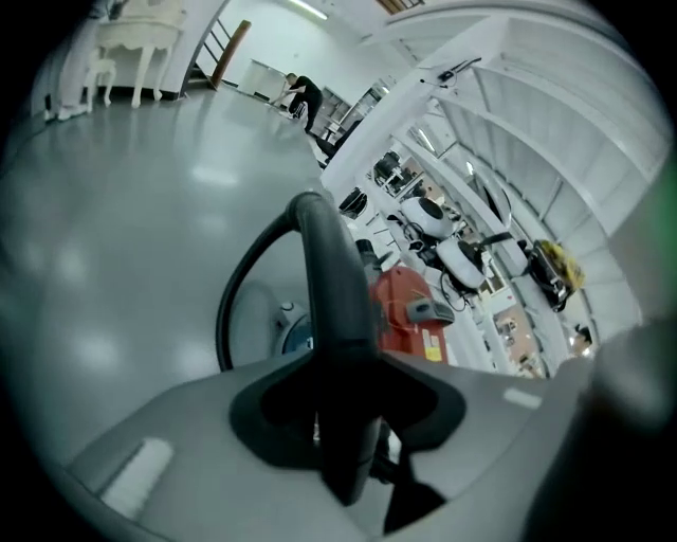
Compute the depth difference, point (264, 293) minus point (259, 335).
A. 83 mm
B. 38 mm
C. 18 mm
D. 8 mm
A. 83 mm
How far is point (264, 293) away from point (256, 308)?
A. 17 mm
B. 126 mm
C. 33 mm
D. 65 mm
D. 65 mm
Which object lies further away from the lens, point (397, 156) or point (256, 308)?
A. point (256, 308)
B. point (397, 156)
B. point (397, 156)
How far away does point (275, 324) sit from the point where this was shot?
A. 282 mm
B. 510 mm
B. 510 mm
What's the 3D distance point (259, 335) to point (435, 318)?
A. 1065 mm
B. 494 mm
B. 494 mm
